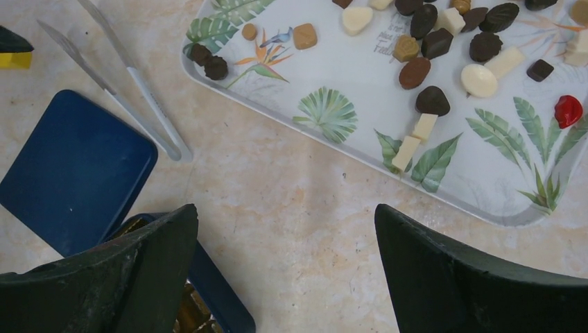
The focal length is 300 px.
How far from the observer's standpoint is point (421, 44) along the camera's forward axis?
0.330 m

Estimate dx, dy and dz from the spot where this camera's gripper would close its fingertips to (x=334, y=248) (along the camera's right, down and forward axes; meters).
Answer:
(0.048, 0.068, 0.182)

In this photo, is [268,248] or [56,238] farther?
[56,238]

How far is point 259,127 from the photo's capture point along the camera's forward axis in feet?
1.196

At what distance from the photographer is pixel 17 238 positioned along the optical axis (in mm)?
408

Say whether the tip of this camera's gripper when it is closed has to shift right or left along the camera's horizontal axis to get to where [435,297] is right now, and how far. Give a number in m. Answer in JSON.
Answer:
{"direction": "right", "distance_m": 0.045}

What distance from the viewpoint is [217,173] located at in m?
0.367

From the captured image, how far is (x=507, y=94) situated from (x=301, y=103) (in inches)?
8.62

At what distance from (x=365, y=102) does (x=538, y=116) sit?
17.5 centimetres

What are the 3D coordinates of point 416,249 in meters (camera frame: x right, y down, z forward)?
(0.041, 0.027, 0.100)

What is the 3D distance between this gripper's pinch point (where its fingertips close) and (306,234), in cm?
19.8

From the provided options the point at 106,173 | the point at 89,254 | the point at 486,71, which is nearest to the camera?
the point at 89,254

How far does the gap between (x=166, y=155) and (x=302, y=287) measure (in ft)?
0.771

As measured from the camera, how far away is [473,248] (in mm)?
89

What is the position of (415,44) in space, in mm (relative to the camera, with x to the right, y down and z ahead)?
(130, -133, 318)

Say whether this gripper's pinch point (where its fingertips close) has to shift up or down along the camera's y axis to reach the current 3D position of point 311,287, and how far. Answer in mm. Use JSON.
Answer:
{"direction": "down", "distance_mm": 111}

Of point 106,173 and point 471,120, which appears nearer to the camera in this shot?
point 471,120

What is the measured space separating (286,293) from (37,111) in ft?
1.432

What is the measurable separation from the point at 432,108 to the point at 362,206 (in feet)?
0.408

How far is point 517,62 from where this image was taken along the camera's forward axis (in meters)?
0.301

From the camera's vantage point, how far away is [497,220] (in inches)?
11.70

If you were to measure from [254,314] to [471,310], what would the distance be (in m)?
0.311

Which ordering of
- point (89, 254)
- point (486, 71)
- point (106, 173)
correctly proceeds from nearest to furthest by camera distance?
point (89, 254) < point (486, 71) < point (106, 173)

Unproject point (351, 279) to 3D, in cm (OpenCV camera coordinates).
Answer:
(6.2, 12.0, 32.3)

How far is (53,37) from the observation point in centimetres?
43.2

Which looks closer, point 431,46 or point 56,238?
point 431,46

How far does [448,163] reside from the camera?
0.315 m
